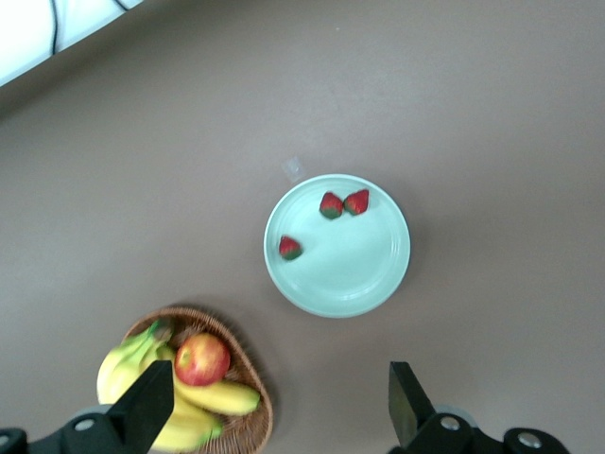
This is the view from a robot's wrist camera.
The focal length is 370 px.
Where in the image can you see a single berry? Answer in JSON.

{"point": [291, 248]}

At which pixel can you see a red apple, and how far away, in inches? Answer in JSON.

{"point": [201, 359], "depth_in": 20.1}

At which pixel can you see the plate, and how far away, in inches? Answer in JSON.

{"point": [354, 266], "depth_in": 20.4}

